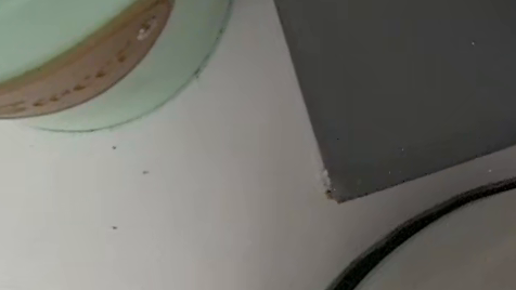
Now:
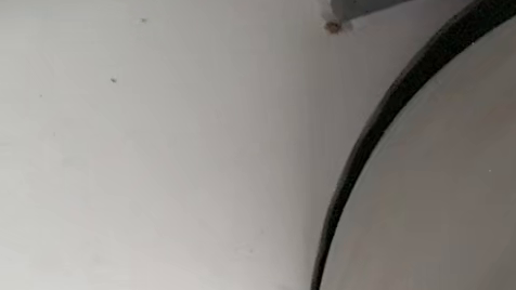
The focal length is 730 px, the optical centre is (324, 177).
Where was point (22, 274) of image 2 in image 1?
out of view
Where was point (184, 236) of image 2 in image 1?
out of view
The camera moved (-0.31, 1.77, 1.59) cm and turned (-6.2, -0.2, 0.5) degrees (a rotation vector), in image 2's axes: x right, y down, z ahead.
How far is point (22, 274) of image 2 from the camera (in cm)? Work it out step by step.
In image 1: out of view, so can't triangulate
Depth ≈ 22.6 cm
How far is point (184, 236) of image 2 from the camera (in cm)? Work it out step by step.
In image 1: out of view, so can't triangulate
Depth ≈ 22.7 cm
